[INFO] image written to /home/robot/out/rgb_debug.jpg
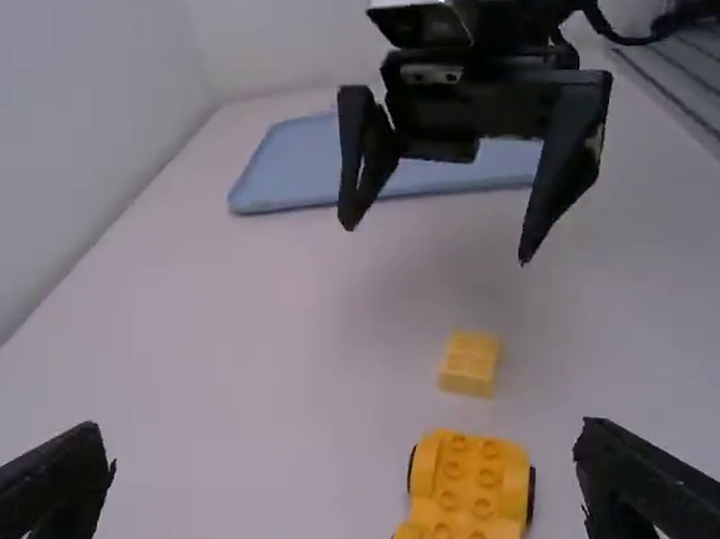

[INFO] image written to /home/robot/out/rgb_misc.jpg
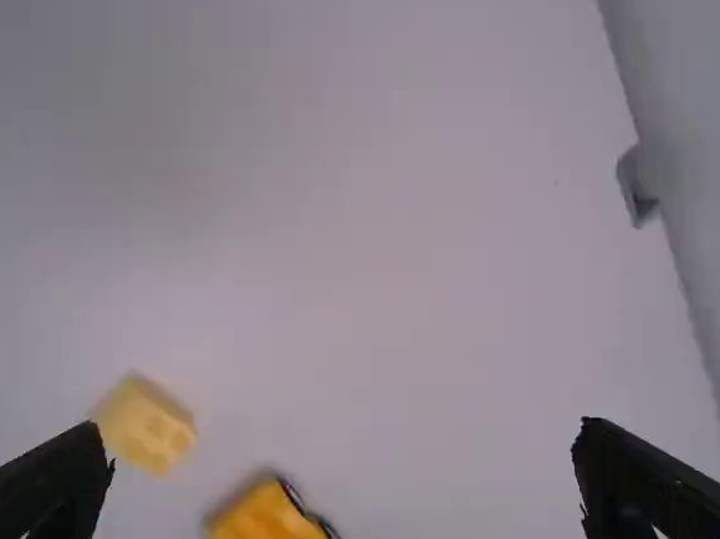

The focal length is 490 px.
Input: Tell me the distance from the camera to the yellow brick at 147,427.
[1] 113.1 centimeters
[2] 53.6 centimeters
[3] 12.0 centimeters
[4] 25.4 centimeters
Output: [4]
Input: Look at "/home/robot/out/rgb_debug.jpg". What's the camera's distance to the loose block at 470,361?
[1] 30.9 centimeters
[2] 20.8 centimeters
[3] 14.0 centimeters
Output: [1]
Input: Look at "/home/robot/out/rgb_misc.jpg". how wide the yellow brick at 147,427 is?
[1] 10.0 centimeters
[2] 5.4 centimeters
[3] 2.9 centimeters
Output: [2]
